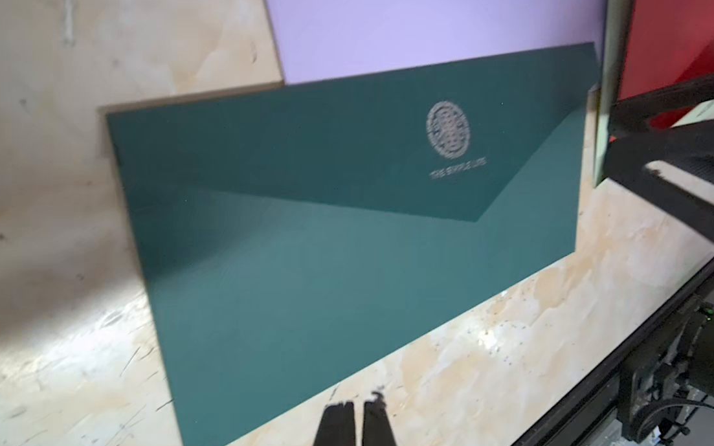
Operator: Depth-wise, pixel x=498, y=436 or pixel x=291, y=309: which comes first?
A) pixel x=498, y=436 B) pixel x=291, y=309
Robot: B)
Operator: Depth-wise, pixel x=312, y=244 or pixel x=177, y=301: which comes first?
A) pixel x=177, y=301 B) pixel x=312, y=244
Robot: A)
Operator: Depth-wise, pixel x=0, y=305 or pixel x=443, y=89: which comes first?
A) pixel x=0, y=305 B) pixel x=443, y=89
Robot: A)
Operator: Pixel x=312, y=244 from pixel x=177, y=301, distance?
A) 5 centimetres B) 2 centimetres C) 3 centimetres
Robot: A)
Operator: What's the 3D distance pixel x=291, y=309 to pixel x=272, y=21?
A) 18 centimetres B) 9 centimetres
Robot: B)
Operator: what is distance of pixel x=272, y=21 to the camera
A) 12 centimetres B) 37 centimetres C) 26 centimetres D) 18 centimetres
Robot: A)
